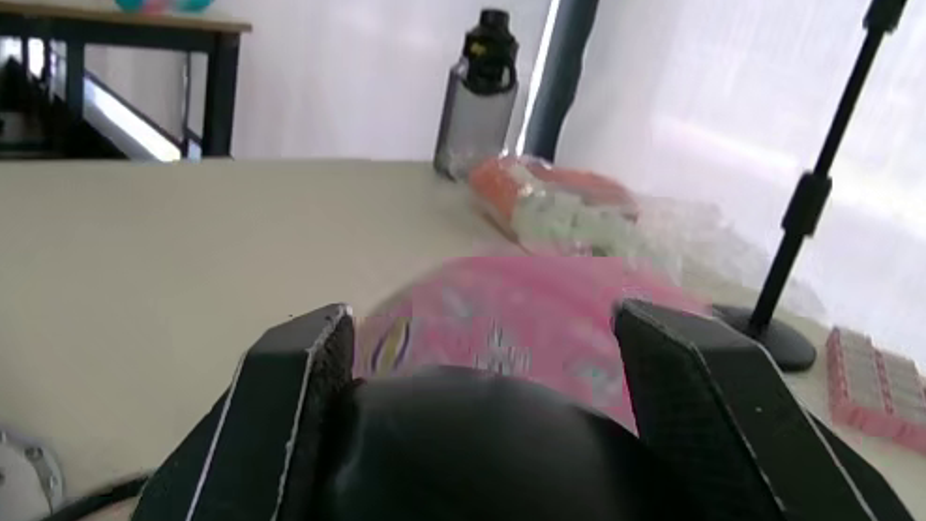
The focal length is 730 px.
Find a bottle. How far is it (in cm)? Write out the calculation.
Position in the image: (480, 89)
Edges: (466, 177), (496, 9)
Span in pixels = √((496 - 466)² + (177 - 9)²) = 171 px
True span ≈ 21.1 cm
Depth = focal length · true span / span in pixels = 730 · 21.1 / 171 = 90.1 cm
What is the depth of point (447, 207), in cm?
84.5
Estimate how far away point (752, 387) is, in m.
0.069
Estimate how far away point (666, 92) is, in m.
0.980
